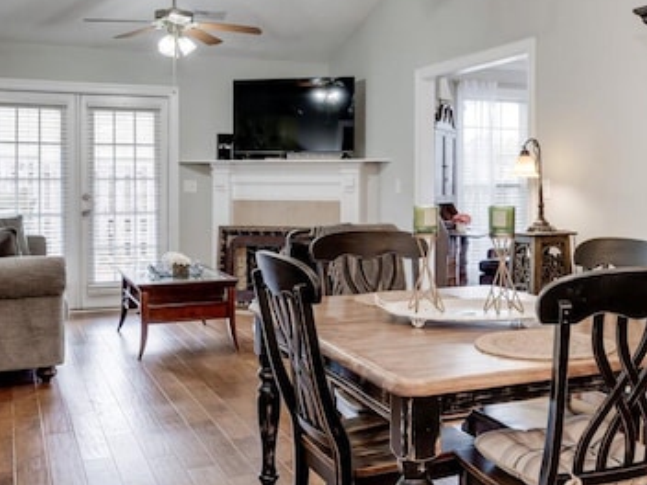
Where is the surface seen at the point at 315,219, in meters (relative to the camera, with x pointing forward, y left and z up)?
(7.42, 0.07, 0.21)

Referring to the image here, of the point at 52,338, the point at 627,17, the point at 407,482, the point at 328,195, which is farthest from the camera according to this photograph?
the point at 328,195

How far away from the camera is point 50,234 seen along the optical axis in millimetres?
7684

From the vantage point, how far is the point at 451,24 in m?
5.62

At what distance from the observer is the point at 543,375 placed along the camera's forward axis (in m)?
1.95

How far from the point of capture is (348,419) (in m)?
2.61

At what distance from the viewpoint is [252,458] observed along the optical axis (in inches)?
144

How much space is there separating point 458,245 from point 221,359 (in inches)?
114

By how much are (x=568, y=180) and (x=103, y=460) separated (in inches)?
108

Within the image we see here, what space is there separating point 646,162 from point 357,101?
12.6 feet

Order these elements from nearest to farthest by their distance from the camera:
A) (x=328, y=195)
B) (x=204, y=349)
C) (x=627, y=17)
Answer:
(x=627, y=17)
(x=204, y=349)
(x=328, y=195)

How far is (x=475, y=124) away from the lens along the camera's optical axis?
26.8ft

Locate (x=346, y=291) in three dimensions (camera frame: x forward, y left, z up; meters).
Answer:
(3.43, -0.10, -0.20)

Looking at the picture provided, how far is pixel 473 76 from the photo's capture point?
26.3ft

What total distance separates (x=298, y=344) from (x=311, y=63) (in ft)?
20.6

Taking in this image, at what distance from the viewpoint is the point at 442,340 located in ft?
7.58

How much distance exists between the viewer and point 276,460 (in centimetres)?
360

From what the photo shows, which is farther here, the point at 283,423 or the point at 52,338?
the point at 52,338

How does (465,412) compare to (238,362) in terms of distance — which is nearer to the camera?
(465,412)

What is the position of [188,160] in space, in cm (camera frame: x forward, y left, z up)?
(784, 126, 78)

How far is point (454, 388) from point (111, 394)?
131 inches

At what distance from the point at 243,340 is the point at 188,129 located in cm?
261

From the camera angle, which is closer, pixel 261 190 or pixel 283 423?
pixel 283 423
